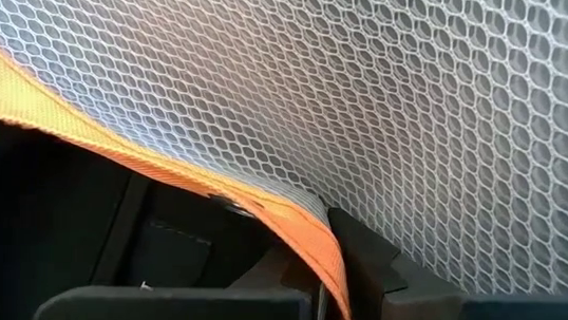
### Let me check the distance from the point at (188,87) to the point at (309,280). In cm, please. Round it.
Roughly 8 centimetres in a straight line.

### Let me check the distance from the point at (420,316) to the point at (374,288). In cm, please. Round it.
Roughly 2 centimetres in a straight line.

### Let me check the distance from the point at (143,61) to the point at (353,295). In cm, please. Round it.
Roughly 9 centimetres in a straight line.

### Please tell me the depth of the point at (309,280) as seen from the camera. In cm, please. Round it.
Estimated at 6 centimetres.

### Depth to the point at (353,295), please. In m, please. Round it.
Its depth is about 0.07 metres.

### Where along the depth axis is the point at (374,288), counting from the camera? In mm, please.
Approximately 61 millimetres.

